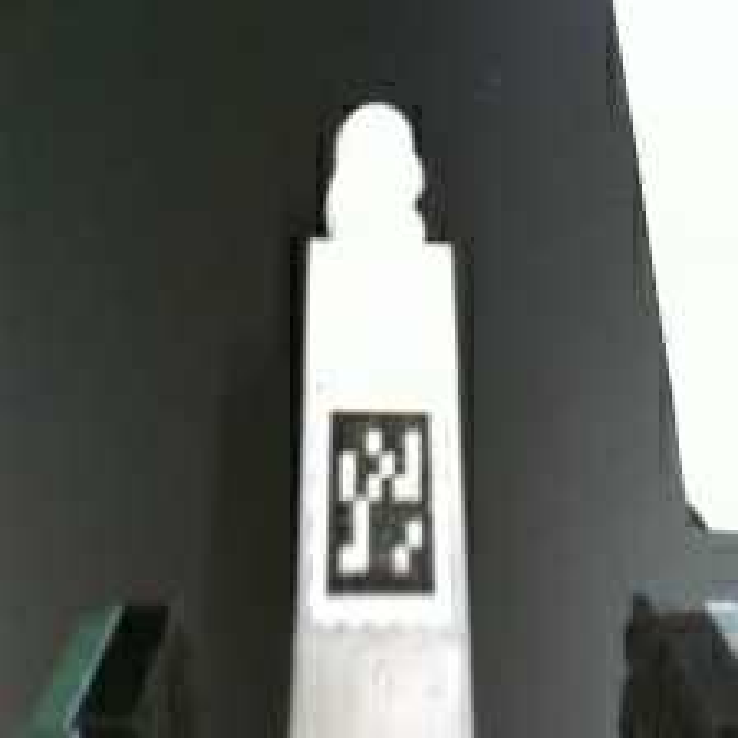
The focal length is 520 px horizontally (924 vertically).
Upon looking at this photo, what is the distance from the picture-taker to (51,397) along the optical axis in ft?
0.42

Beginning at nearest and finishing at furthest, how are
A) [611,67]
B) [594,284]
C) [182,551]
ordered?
[182,551] < [594,284] < [611,67]

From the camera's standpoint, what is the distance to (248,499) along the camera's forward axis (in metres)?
0.13

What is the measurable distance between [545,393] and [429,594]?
6.0 cm

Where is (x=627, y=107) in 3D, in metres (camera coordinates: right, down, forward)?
(0.080, -0.046, 0.165)

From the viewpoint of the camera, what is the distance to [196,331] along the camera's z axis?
0.14 m

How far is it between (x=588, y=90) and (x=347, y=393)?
110 mm

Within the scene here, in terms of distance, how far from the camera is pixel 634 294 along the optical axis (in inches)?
5.83

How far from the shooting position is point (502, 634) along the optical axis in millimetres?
122

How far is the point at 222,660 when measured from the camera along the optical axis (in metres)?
0.12

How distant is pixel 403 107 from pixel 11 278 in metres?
0.11

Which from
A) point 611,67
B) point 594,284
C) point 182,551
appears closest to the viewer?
point 182,551

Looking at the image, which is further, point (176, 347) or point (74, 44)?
point (74, 44)

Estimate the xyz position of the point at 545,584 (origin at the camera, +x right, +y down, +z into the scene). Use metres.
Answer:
(0.041, 0.030, 0.126)

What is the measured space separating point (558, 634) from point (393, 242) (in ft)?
0.21

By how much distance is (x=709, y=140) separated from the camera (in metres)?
0.16

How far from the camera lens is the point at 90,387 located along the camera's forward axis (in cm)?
13.1

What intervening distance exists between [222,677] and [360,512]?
44mm

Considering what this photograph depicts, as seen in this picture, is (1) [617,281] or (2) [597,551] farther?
(1) [617,281]

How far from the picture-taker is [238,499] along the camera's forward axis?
126 millimetres

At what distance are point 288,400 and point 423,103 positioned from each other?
0.07 meters

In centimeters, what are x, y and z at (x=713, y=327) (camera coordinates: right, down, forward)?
(9.5, -0.6, 14.7)

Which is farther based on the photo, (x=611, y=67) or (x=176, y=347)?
(x=611, y=67)
